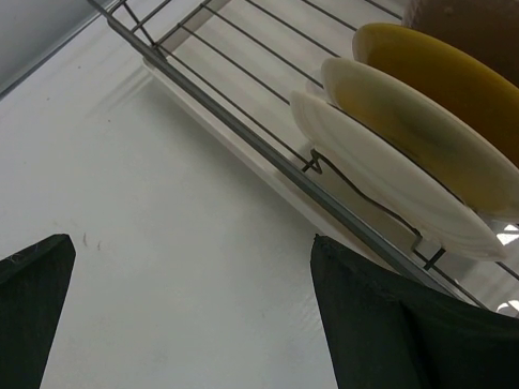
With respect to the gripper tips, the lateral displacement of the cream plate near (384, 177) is 10 centimetres right.
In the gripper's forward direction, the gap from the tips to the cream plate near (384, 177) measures 6 centimetres.
